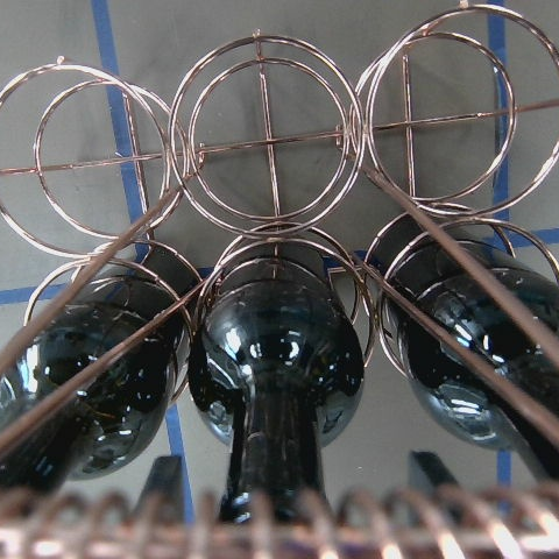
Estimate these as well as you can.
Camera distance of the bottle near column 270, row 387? I'd say 17.3 cm.
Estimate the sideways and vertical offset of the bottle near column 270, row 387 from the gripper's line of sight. I'd say 0.7 cm to the left and 2.3 cm up.
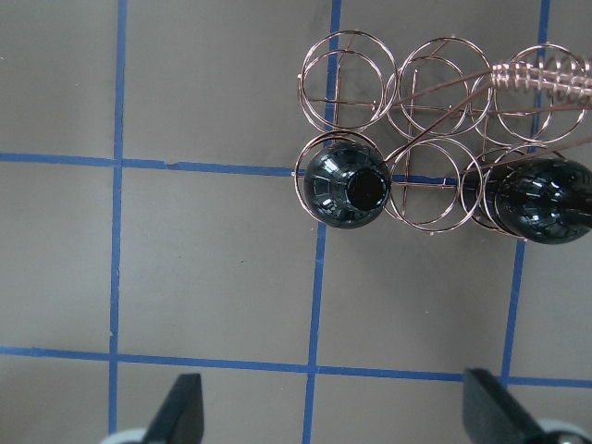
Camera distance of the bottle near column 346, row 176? I'd say 25.9 cm.
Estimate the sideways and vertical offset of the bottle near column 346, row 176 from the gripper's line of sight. I'd say 1.7 cm to the right and 7.7 cm up.
